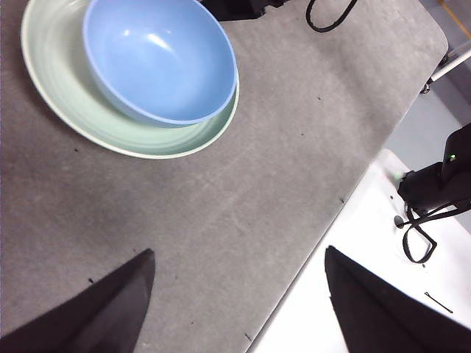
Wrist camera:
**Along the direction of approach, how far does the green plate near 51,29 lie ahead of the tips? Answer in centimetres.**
About 24.5 cm.

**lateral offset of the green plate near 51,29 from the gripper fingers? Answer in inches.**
Just about 7.2 in left.

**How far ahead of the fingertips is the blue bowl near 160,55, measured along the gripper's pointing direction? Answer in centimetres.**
31.3 cm along the approach axis.

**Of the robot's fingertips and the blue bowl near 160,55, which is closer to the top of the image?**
The blue bowl near 160,55 is closer to the top edge than the robot's fingertips.

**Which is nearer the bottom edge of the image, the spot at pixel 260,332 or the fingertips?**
The spot at pixel 260,332 is closer to the bottom edge than the fingertips.

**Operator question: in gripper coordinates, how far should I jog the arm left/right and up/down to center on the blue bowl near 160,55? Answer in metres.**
Go 0.095 m left and 0.067 m up.

